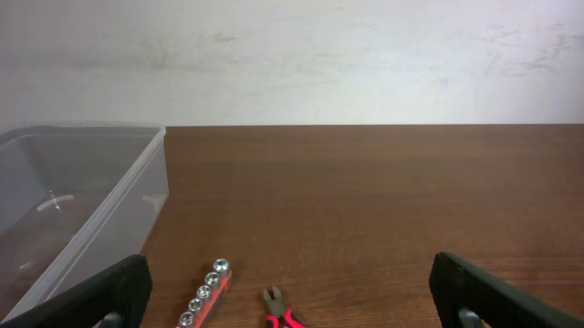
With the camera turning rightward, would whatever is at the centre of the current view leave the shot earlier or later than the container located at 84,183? later
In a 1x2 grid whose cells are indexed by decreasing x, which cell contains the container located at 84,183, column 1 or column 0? column 1
